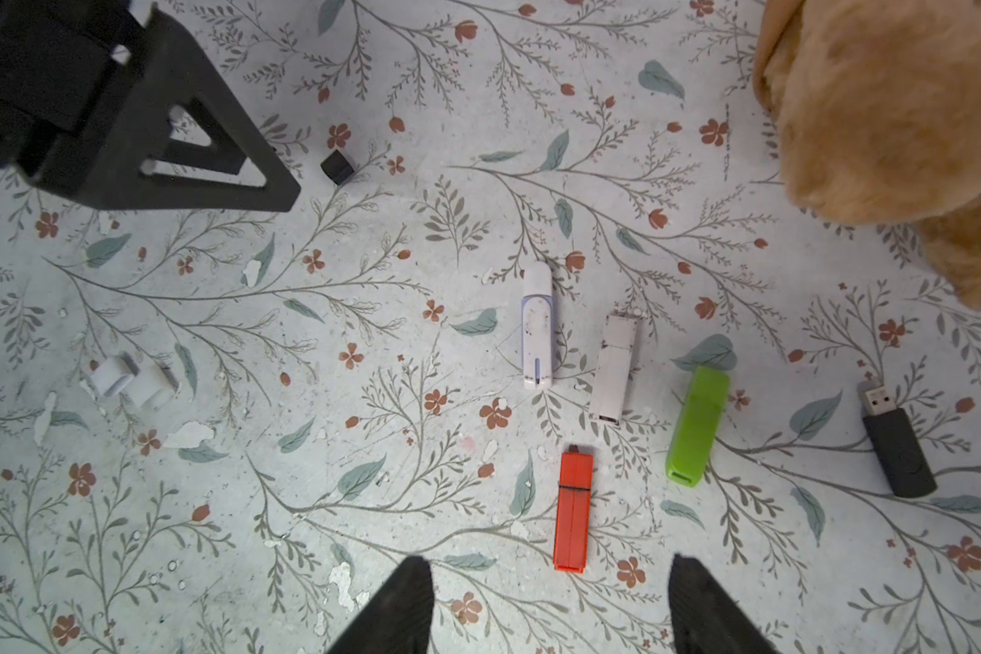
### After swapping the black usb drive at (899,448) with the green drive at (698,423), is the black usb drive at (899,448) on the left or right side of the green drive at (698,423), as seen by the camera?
Left.

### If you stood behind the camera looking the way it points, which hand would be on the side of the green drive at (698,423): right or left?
Right.

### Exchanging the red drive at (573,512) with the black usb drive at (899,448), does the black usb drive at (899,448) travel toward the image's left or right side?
Left.

